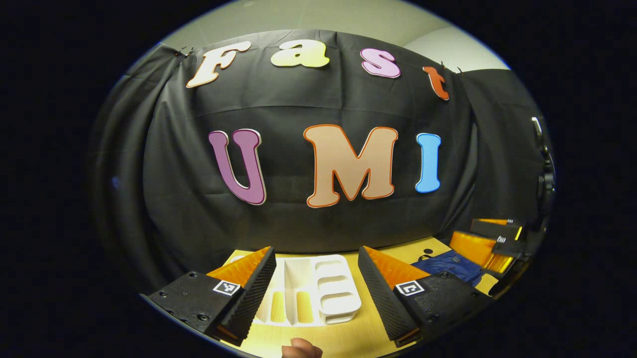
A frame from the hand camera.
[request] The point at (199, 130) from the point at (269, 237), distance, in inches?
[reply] 21.5 inches
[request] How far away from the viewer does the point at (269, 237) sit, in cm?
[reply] 56.6 centimeters
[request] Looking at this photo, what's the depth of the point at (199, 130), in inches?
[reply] 17.6 inches
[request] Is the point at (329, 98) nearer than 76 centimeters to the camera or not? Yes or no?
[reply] yes
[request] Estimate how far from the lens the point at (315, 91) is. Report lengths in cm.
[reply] 45.2 centimeters
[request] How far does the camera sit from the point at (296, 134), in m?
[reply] 0.475 meters
